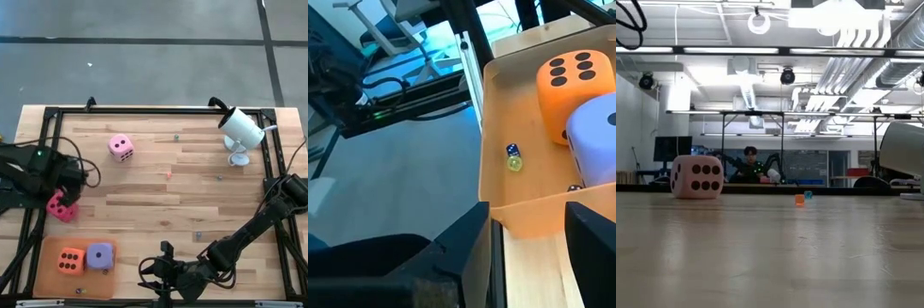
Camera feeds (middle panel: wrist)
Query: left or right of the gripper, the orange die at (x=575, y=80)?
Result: right
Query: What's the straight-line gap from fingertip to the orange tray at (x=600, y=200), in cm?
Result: Around 16.0cm to the orange tray at (x=600, y=200).
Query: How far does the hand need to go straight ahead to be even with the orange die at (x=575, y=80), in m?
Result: About 0.224m, forward only.
